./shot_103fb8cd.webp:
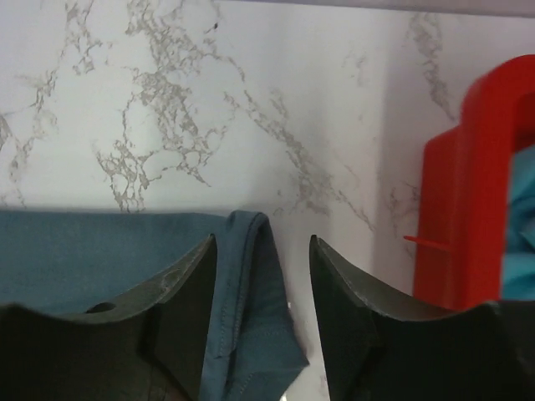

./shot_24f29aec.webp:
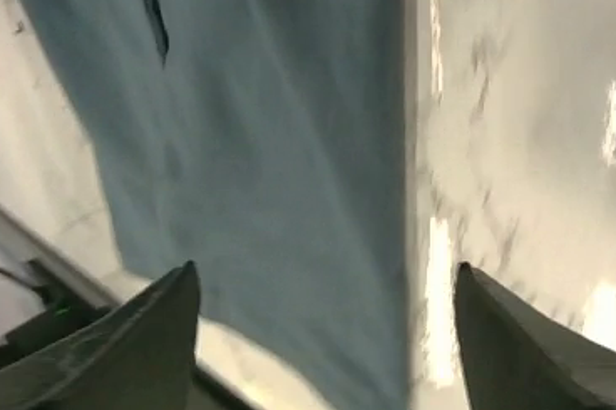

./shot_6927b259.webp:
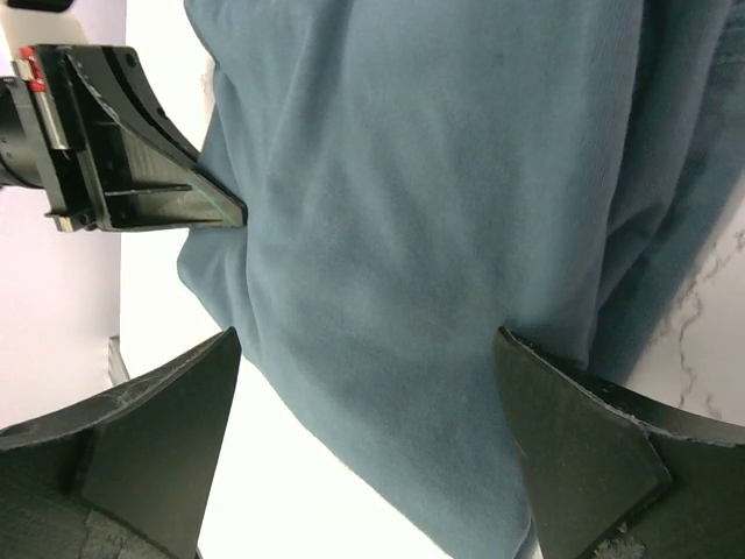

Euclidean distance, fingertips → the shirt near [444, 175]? 0.062 m
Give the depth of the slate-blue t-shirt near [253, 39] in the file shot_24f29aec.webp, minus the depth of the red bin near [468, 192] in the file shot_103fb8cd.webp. 0.103 m
